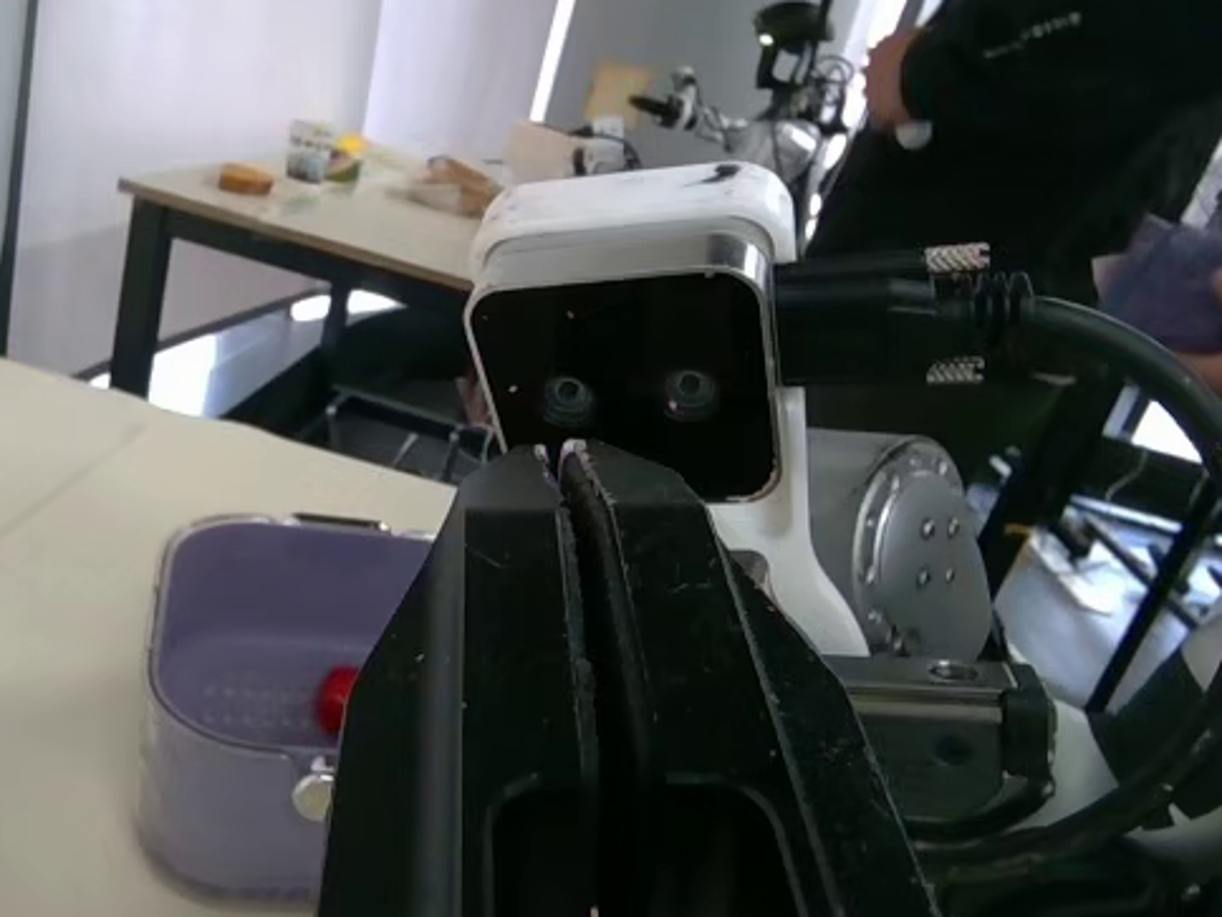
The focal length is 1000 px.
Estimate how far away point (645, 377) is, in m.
0.14
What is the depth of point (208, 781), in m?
0.31
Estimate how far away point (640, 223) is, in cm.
13.7
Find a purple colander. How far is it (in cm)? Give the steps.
Position in the image: (238, 683)
Edge pixels: (188, 885), (306, 517)
Span in pixels = √((306 − 188)² + (885 − 517)²) = 386 px
Real span ≈ 14.6 cm
Depth = focal length × real span ÷ span in pixels = 1000 × 14.6 ÷ 386 = 37.8 cm
